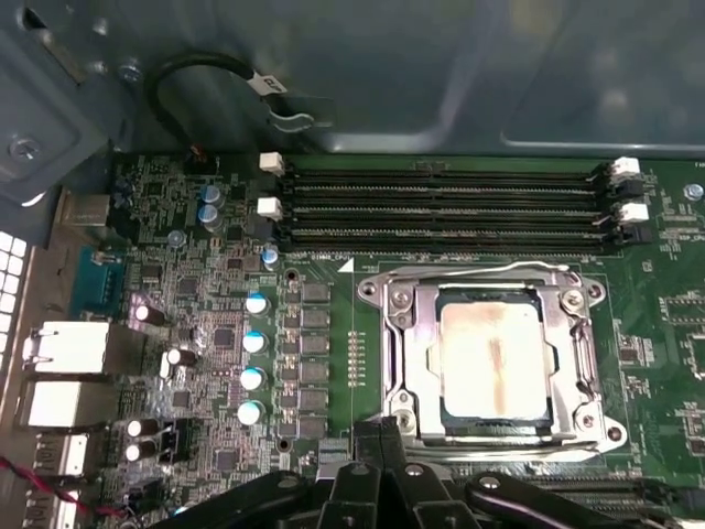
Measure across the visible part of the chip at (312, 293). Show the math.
Real size ~ 1.1 cm
Edges: (302, 293), (329, 293)
Size in the image = 329 - 302 = 27 px
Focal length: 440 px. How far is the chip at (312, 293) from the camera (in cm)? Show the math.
Distance = focal length * real size / size in the image = 440 * 1.1 / 27 = 17.9 cm
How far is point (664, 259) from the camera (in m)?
0.19
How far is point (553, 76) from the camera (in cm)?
15.1
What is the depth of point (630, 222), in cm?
17.4
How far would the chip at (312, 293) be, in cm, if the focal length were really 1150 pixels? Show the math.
Distance = focal length * real size / size in the image = 1150 * 1.1 / 27 = 46.9 cm
